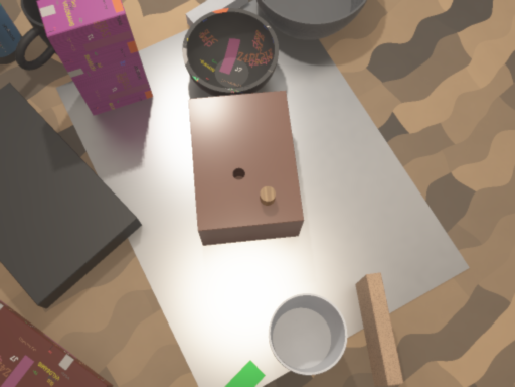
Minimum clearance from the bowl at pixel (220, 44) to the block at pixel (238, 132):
1.0 cm
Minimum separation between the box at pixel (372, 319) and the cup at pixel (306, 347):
2.9 cm
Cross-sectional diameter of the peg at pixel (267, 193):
1.5 cm
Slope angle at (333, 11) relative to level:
0°
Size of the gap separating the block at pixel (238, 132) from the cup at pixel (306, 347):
7.1 cm
